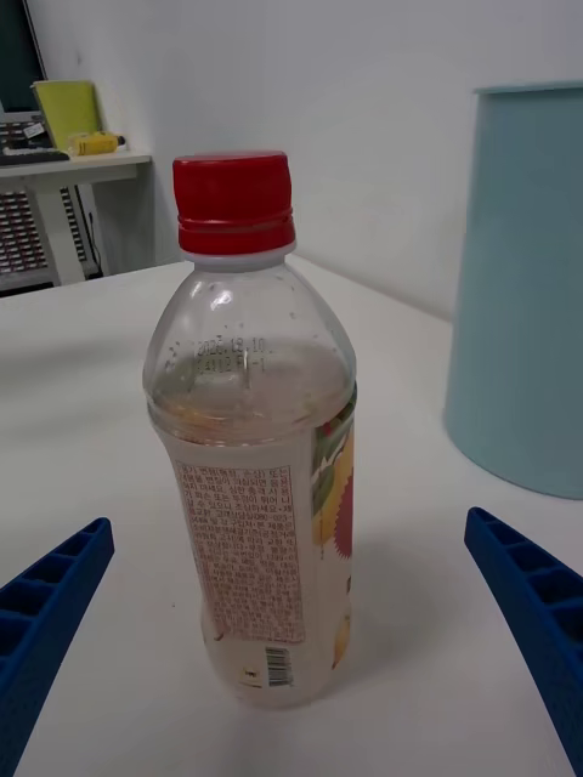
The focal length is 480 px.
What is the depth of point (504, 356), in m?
0.274
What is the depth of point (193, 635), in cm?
23.1
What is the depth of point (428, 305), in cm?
57.7
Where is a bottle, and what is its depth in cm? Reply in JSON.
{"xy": [255, 461], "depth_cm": 13.2}
